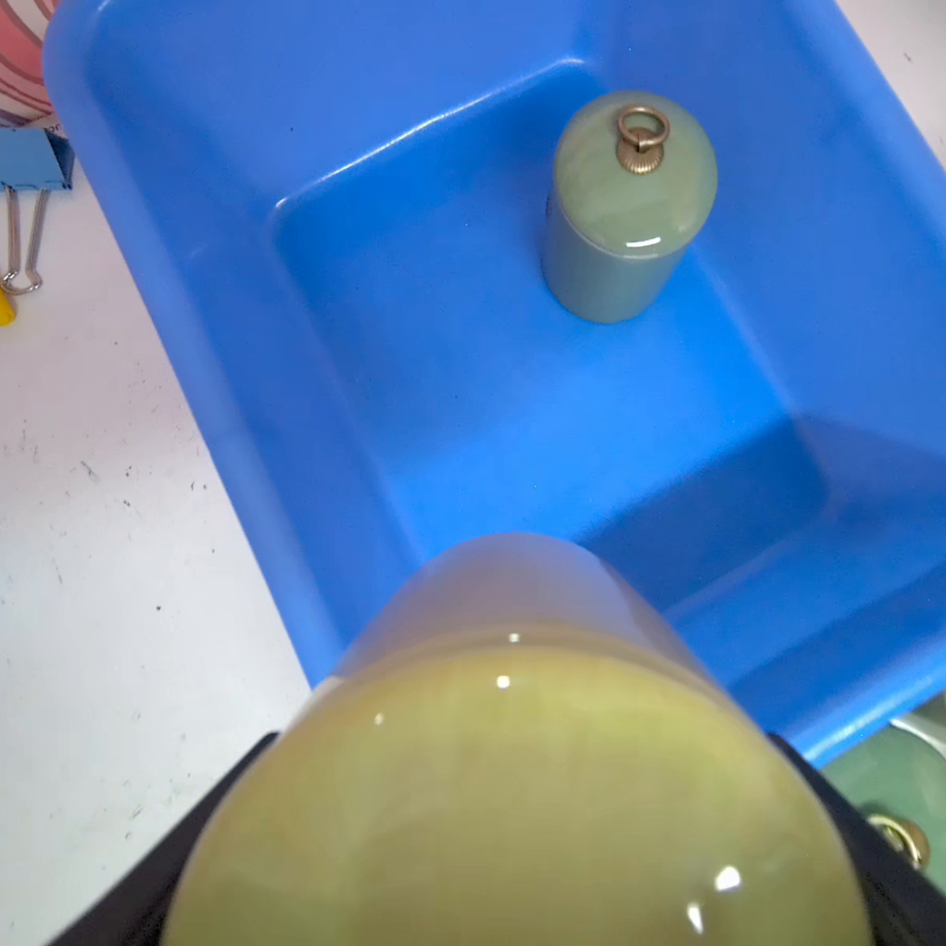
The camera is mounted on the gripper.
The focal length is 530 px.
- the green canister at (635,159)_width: 0.075m.
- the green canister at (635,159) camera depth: 0.245m.
